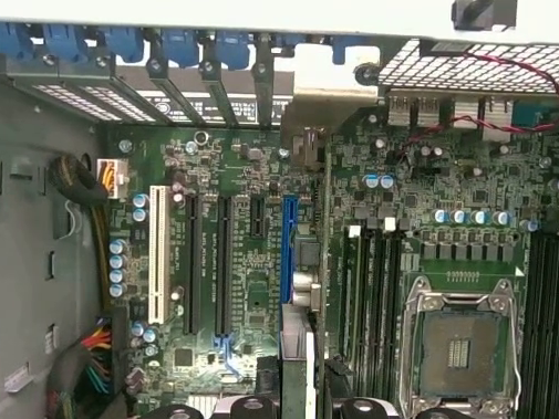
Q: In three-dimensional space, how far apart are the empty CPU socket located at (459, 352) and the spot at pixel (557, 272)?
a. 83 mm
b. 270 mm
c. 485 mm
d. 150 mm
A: a
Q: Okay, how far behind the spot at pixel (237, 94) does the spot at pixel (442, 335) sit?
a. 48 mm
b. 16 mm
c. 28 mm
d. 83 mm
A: d
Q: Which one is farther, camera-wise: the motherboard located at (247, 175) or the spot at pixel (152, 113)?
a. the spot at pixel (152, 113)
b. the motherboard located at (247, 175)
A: b
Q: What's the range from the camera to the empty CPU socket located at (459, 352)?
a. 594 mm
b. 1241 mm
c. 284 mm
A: c
